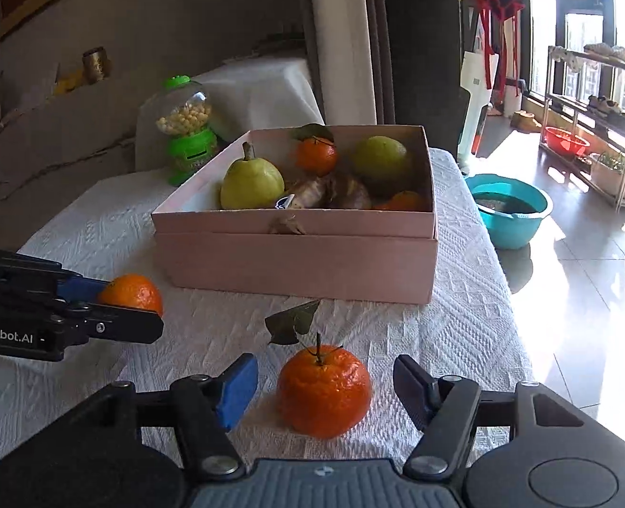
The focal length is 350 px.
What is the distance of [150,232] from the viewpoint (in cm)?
36.1

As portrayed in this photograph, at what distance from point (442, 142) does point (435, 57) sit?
274mm

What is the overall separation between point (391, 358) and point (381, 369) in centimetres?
1.0

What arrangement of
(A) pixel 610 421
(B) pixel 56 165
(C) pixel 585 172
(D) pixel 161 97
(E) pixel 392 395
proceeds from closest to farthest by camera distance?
1. (E) pixel 392 395
2. (D) pixel 161 97
3. (A) pixel 610 421
4. (B) pixel 56 165
5. (C) pixel 585 172

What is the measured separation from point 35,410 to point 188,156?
1.169 ft

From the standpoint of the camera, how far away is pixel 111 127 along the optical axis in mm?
1085

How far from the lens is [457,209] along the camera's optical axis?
0.32m

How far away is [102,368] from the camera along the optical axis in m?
0.21

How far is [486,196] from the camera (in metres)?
1.30

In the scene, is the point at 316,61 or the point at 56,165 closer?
the point at 316,61

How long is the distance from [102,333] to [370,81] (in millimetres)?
598

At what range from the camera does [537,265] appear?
41.05 inches

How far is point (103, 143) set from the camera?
3.648 feet

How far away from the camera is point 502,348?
0.19m

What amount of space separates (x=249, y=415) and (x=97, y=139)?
1321 mm

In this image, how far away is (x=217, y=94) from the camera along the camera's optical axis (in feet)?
1.45

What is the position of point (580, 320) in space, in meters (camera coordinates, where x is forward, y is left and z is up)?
(0.820, -0.797, -0.184)

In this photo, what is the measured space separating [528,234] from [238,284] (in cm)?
113.4

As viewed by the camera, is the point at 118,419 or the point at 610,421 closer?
the point at 118,419

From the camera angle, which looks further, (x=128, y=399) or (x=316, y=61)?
(x=316, y=61)

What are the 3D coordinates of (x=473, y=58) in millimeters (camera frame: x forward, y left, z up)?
(1149, -629, 789)

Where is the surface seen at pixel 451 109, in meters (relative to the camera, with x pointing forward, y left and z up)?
(0.946, -0.411, 0.442)

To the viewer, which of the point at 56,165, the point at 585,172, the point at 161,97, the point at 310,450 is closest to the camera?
the point at 310,450
